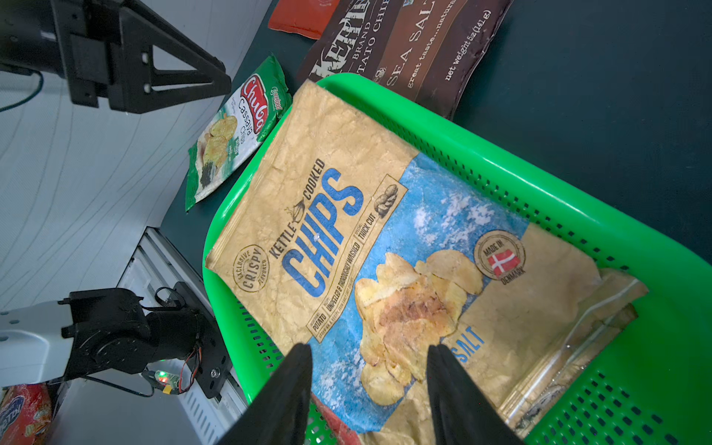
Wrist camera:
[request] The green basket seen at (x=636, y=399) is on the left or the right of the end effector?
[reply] right
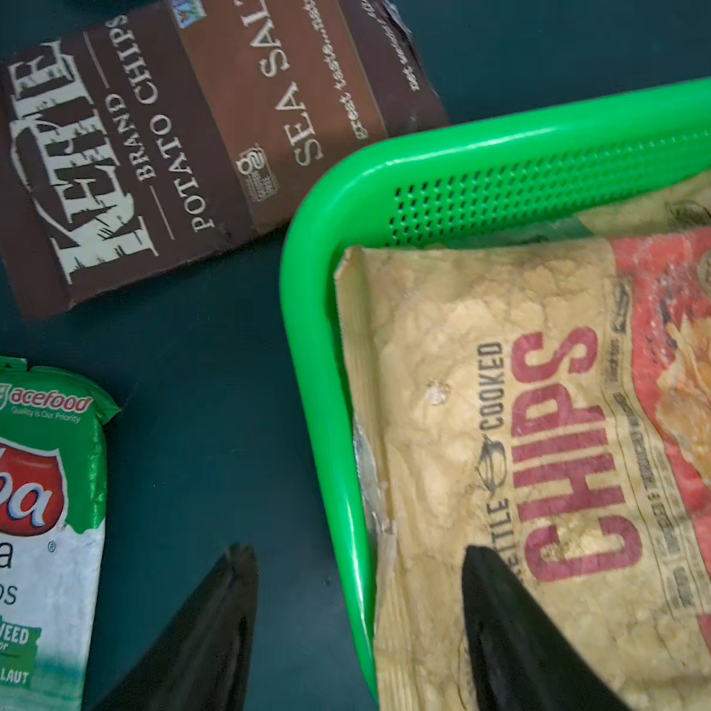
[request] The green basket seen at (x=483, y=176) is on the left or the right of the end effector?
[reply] right
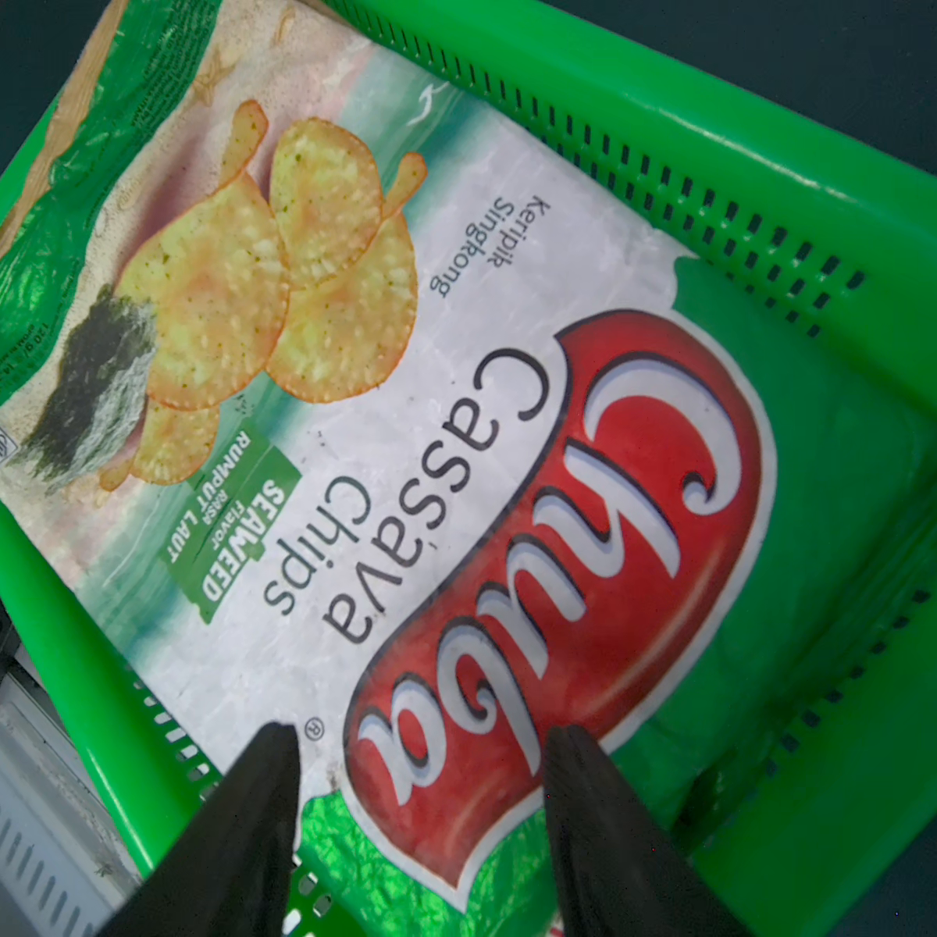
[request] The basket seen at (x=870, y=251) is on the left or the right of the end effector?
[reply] right
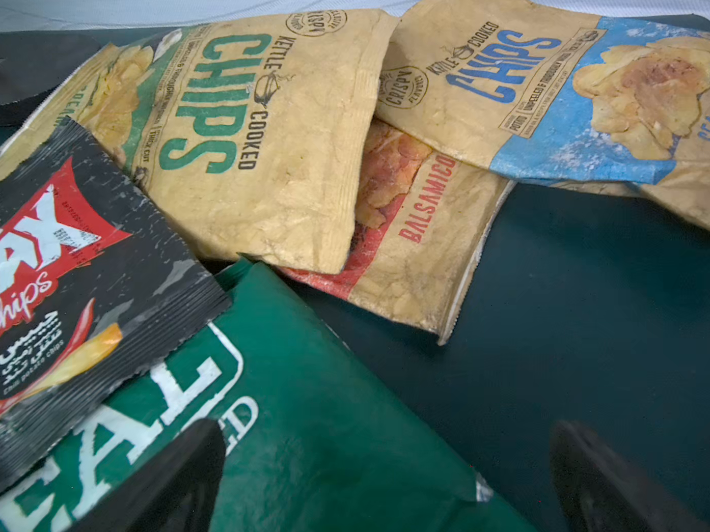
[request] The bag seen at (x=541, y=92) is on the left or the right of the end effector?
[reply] right
